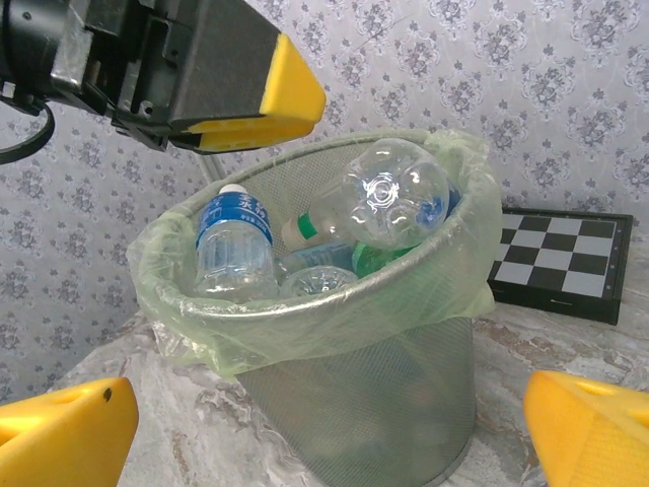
> What distance separates the bin @ (345, 406) from the camera? [centimeters]
28.4cm.
> From the bin @ (345, 406), how far is point (578, 227)? [centimeters]
Just about 46.7cm.
> Tell me the distance from the viewpoint to the white-capped bottle @ (235, 244). [centimeters]
It's 29.2cm away.
> How far away does point (106, 81) sit from the point where this was shot? [centimeters]
Depth: 14.9cm.
> Please tell me the depth of point (578, 227) as seen from the camera. [centimeters]
Looks like 56.2cm.
> What depth would a depth sensor at the camera report for point (465, 195)? [centimeters]
I'd estimate 25.2cm.
> does the camera sit more than 200cm from point (72, 381)
Reply YES or NO.
NO
